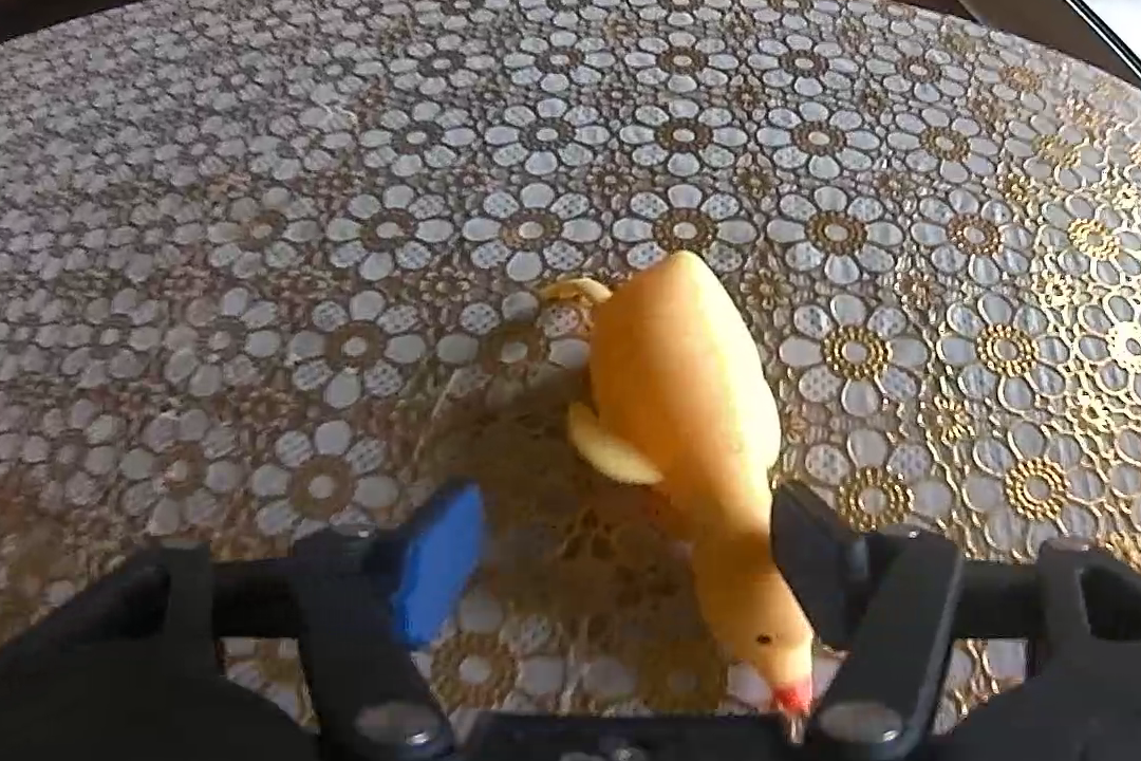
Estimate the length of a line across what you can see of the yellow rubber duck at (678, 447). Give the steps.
Actual size: about 9.5 cm
Opposite edges: (633, 274), (735, 663)
Apparent size = sqrt((735 - 633)^2 + (663 - 274)^2) = 402 px
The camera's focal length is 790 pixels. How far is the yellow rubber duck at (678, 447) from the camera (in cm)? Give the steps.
Depth = focal length * actual size / apparent size = 790 * 9.5 / 402 = 18.7 cm
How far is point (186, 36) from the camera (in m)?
0.333
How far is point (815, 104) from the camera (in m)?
0.284
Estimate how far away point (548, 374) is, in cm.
21.8
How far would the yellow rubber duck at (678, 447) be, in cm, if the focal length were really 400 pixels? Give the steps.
Depth = focal length * actual size / apparent size = 400 * 9.5 / 402 = 9.5 cm
